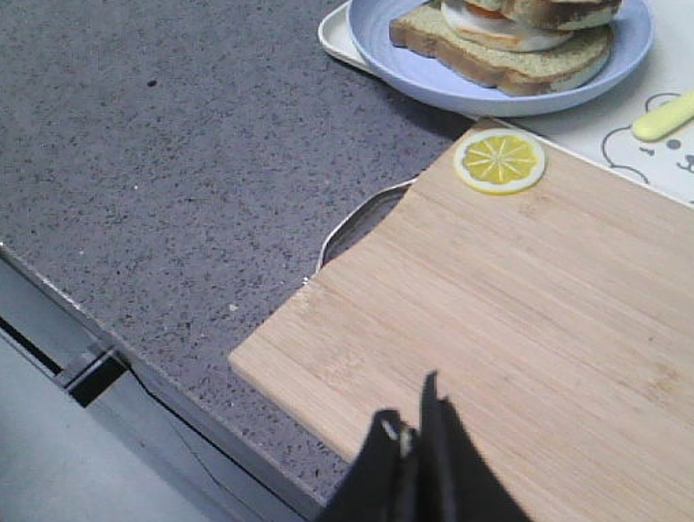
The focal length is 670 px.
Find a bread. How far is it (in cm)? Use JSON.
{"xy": [566, 66], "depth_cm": 46.0}
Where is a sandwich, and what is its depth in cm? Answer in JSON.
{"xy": [519, 27], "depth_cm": 46.6}
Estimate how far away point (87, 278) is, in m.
0.412
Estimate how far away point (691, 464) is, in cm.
30.5
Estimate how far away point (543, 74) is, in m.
0.454
